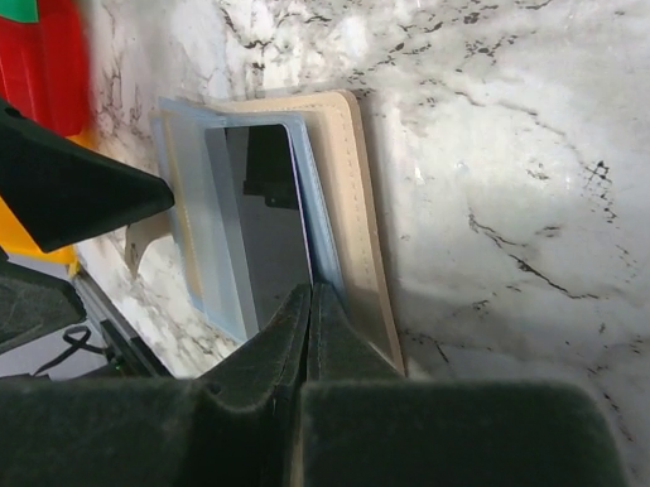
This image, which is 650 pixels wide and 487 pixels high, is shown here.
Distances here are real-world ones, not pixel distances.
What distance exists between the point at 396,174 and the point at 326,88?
0.032m

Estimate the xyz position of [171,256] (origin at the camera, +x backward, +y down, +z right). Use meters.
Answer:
(-0.291, 0.008, -0.090)

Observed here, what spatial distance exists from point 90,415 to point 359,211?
0.099 m

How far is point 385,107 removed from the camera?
11.6 centimetres

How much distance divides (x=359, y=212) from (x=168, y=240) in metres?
0.187

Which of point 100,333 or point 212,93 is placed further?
point 100,333

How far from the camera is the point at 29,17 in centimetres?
25.8

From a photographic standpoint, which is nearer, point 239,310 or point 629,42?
point 629,42

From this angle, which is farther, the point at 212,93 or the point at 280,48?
the point at 212,93

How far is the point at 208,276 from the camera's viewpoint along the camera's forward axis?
0.720ft

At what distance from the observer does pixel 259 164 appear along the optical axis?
15.7 centimetres

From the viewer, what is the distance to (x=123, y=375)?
1.546 ft

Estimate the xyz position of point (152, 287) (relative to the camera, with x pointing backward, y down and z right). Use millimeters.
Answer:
(-350, 30, -121)

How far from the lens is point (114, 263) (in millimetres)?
430

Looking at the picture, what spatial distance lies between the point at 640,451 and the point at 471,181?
0.060 metres

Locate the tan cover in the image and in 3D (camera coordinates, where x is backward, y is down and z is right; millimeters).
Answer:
[351,196], at (-128, -12, 7)

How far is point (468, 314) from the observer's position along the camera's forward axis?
0.116 metres

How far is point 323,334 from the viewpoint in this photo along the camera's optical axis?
101 mm
